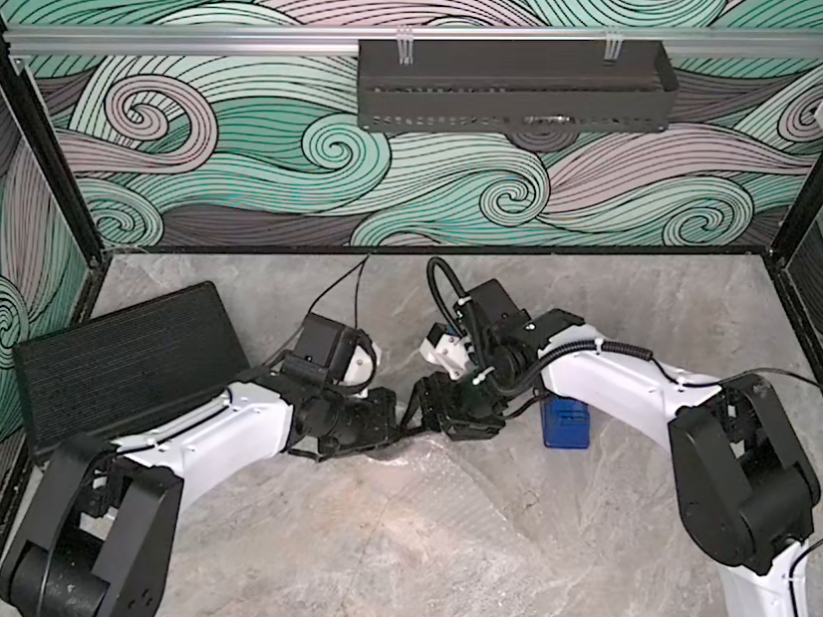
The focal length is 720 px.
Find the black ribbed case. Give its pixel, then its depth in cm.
(79, 386), 99.6 cm
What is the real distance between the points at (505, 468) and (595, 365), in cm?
36.2
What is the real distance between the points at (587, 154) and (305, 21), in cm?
47.7
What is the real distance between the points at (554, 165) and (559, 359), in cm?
56.6
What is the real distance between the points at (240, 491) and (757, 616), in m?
0.62
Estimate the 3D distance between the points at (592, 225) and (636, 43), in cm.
36.1
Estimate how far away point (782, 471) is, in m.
0.56
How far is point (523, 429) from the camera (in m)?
1.02
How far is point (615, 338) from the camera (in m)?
1.12
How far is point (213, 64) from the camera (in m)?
1.02
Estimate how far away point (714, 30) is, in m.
0.97
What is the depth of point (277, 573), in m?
0.89
